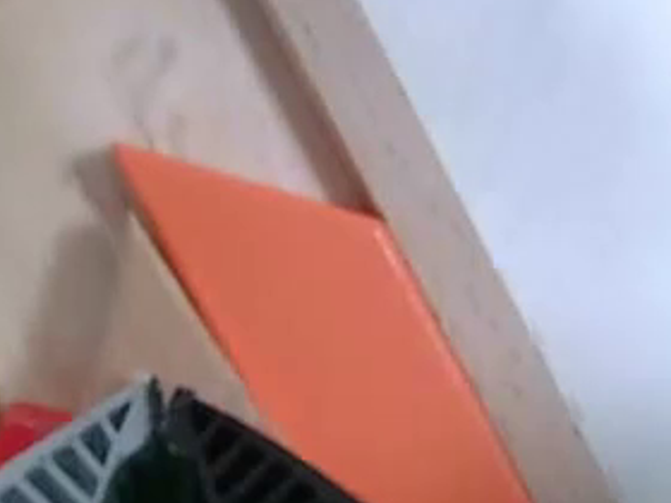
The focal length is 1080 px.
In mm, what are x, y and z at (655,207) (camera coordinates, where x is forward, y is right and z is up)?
(145, 41, 6)

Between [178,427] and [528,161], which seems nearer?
[178,427]

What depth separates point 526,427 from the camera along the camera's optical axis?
136 mm

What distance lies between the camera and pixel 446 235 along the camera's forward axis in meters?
0.133

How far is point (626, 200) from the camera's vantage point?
0.144 m

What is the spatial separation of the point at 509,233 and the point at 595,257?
1.2 cm

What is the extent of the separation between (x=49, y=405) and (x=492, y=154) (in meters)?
0.065

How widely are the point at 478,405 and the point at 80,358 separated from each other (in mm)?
49

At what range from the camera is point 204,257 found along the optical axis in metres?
0.126

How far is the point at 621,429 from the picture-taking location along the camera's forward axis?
0.481 ft

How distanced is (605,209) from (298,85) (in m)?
0.043

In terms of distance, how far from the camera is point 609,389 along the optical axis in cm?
14.6

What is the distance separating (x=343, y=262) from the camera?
0.423ft

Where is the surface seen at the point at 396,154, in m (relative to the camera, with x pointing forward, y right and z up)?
(0.131, 0.007, 0.012)

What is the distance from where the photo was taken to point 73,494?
10.4cm

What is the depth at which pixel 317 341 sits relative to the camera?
0.423 feet

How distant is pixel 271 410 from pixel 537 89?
53 millimetres

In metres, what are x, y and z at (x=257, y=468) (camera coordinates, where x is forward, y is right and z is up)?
(0.111, -0.008, -0.022)
